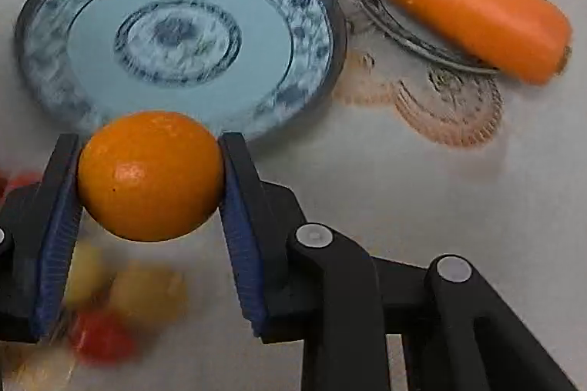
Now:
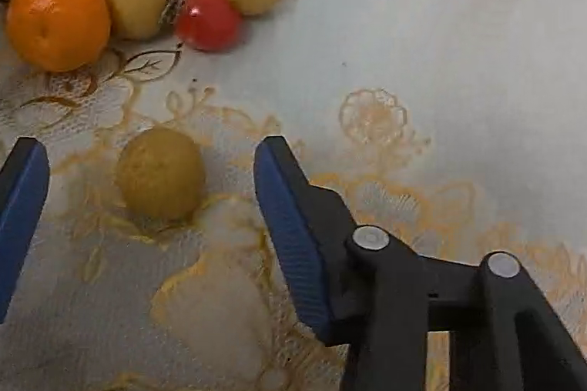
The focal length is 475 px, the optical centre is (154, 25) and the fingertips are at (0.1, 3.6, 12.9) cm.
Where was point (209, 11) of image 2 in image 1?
[101, 340]
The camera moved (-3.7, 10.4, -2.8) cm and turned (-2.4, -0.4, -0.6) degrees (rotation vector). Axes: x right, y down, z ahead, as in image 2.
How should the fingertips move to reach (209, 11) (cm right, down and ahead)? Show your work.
Match in image 1: (101, 340)
Lens distortion: too large to triangulate
Estimated depth: about 16.4 cm
Right of the camera = (x - centre x) * depth / focal length = (209 - 154) * 16.4 / 475 = 1.9 cm
Down from the camera = (y - centre y) * depth / focal length = (11 - 25) * 16.4 / 475 = -0.5 cm
From the fingertips = (right, down, depth) - fingertips = (1.9, -0.5, 16.4) - (0.1, 3.6, 12.9) = (1.8, -4.1, 3.5) cm
Between the fingers? no
